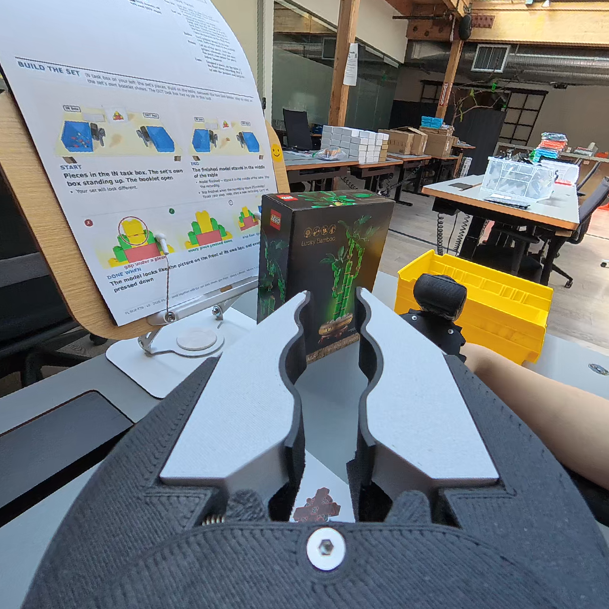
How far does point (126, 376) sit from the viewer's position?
1.616 ft

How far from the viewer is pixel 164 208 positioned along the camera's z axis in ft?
1.292

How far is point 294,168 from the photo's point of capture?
2398 mm

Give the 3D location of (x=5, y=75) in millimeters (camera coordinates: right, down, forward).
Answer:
(-233, -181, 296)

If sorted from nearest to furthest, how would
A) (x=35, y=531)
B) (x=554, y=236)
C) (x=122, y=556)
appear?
(x=122, y=556)
(x=35, y=531)
(x=554, y=236)

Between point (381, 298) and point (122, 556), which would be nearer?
point (122, 556)

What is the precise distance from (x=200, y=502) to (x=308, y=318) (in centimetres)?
7.8

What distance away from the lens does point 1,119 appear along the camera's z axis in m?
0.300

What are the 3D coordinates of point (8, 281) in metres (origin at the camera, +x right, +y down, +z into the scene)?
(-0.845, -0.062, 1.047)

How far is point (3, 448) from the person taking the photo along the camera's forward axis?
1.266ft

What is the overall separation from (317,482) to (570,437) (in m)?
0.304

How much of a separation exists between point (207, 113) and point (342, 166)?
286.0 cm

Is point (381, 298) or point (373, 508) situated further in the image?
point (381, 298)

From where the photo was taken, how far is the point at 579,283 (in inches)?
116.72

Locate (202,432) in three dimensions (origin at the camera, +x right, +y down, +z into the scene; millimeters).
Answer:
(-22, 29, 74)

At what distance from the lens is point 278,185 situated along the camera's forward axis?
52.9 cm

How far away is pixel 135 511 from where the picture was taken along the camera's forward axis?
6.0 cm

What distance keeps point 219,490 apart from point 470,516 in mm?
47

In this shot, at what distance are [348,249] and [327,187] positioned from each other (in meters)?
3.296

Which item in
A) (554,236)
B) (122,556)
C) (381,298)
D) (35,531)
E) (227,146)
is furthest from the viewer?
(554,236)

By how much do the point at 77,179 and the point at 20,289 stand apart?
98.1 centimetres

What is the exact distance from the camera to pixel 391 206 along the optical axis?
0.478 m

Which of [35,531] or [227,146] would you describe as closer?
[35,531]
